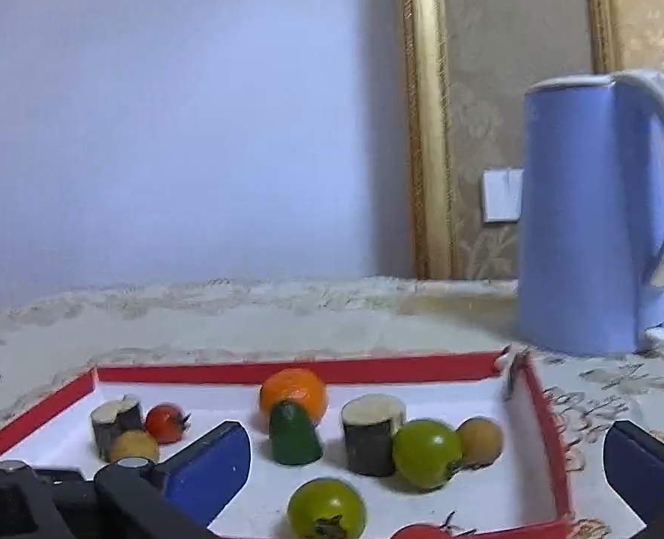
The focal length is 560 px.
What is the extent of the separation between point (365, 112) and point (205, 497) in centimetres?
103.0

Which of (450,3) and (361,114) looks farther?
(361,114)

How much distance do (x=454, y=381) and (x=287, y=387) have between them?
0.11 metres

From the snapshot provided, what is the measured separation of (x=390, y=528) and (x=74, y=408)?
259 millimetres

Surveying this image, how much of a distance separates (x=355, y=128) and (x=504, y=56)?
319mm

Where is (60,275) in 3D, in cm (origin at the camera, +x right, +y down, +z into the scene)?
(-64.6, 0.7, 121.3)

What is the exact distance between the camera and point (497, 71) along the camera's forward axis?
93.9cm

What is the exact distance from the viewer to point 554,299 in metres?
0.44

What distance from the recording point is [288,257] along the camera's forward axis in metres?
1.13

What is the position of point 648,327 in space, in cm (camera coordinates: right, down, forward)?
(25.8, 4.7, 40.5)

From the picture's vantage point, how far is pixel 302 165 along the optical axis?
1103 mm

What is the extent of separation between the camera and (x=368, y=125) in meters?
1.07

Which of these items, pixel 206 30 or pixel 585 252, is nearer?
pixel 585 252

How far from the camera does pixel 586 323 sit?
1.376 ft

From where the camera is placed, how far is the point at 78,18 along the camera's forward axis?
111.8 cm

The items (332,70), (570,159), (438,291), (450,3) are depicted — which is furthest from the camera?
(332,70)

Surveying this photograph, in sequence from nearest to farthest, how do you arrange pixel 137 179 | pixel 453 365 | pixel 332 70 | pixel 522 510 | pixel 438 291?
pixel 522 510
pixel 453 365
pixel 438 291
pixel 332 70
pixel 137 179

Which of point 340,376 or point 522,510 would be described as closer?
point 522,510

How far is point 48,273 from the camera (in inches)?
47.91

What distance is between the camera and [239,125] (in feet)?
3.63

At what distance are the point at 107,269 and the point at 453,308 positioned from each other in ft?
2.85

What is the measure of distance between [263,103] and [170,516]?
109.2 cm

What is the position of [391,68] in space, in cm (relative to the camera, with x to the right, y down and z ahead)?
(10.6, -39.6, 104.9)
